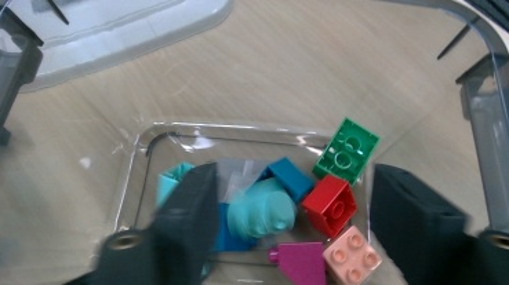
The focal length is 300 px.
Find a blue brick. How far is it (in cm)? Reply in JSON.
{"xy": [290, 178], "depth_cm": 22.1}
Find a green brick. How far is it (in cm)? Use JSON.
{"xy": [348, 149], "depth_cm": 22.9}
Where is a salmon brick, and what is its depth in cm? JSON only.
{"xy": [352, 256], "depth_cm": 20.3}
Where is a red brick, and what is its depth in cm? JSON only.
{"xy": [330, 204], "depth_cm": 20.3}
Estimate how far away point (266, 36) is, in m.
0.298
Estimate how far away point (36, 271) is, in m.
0.215
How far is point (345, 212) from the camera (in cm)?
22.0
